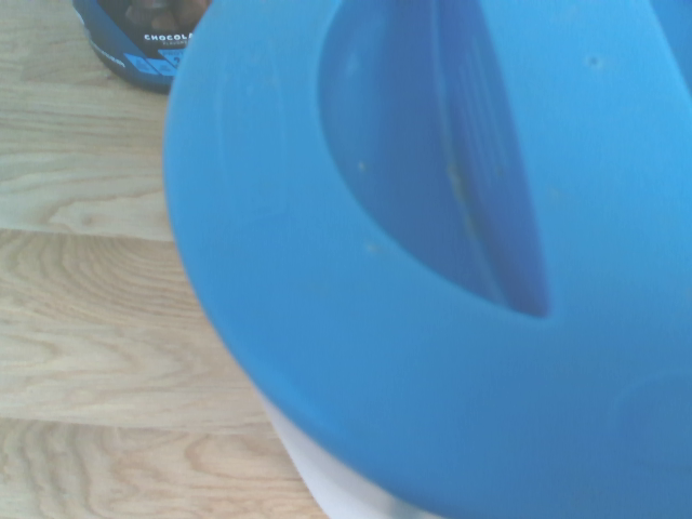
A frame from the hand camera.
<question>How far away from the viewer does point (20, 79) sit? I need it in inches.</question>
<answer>Estimated at 15.3 inches.</answer>
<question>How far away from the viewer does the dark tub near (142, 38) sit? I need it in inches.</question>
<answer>Estimated at 13.3 inches.</answer>
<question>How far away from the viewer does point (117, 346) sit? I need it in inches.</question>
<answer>Estimated at 12.8 inches.</answer>
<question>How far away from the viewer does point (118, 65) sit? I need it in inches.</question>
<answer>Estimated at 14.3 inches.</answer>
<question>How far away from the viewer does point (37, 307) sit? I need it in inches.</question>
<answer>Estimated at 13.0 inches.</answer>
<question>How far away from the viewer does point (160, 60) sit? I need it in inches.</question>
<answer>Estimated at 13.8 inches.</answer>
